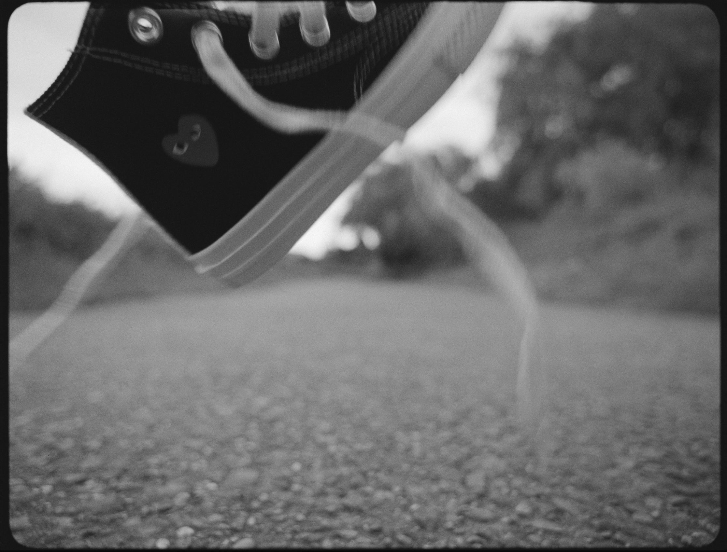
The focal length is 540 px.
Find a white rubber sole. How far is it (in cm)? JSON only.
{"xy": [348, 148], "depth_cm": 21.7}
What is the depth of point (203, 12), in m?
0.234
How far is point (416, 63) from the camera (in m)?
0.204
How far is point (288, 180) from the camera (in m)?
0.225
